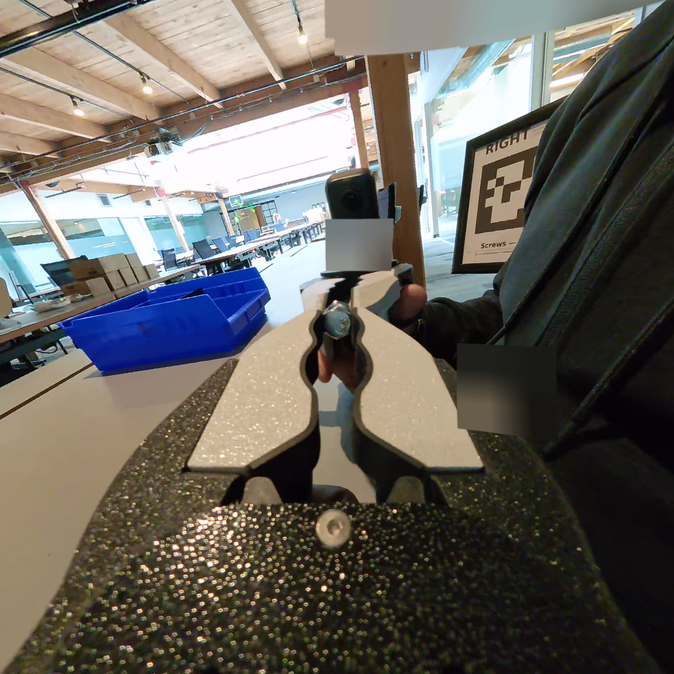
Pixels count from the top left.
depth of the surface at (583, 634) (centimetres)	4
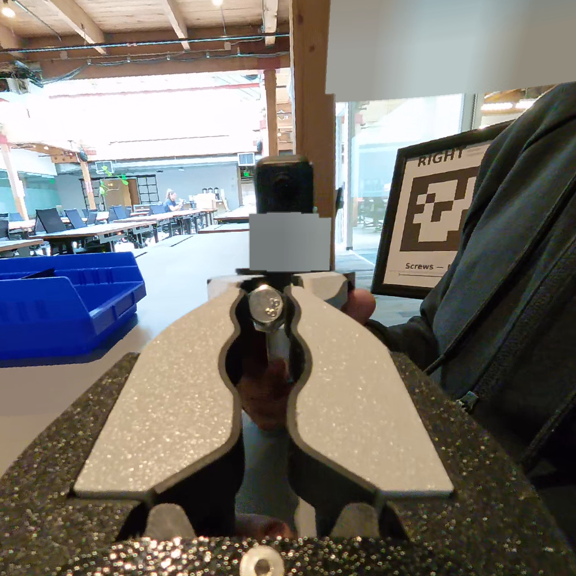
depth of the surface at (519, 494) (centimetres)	6
